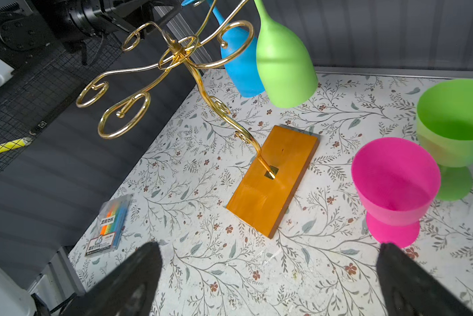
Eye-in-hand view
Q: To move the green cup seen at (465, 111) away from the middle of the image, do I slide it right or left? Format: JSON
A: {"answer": "right"}
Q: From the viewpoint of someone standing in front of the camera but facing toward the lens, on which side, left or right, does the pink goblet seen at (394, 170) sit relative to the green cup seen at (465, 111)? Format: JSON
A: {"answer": "right"}
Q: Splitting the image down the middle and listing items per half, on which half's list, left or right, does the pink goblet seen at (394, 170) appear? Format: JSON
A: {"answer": "right"}
